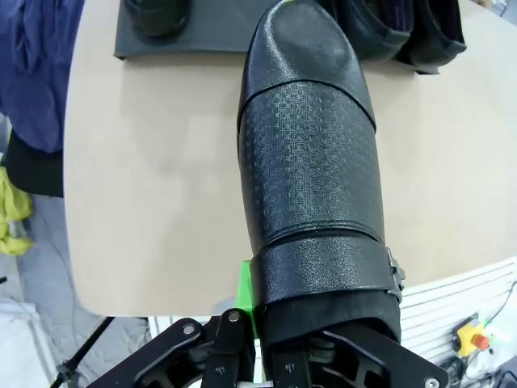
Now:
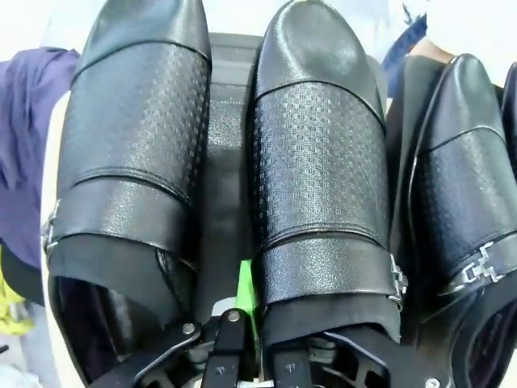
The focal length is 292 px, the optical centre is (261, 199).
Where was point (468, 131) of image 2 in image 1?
out of view
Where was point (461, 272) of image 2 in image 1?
out of view
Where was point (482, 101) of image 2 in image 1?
out of view
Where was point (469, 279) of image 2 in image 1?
out of view
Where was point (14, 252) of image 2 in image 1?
[22, 138]
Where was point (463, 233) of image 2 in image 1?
out of view
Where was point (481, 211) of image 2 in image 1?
out of view
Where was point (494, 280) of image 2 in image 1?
out of view
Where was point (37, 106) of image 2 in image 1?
out of view
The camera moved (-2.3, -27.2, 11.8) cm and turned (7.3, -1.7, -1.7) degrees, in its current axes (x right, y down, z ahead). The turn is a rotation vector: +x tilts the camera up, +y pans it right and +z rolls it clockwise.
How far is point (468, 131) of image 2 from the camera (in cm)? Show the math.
Same point in image 1: out of view, so can't triangulate
Estimated depth ≈ 15.7 cm
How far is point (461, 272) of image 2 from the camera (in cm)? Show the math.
Same point in image 1: out of view, so can't triangulate
Estimated depth ≈ 14.7 cm
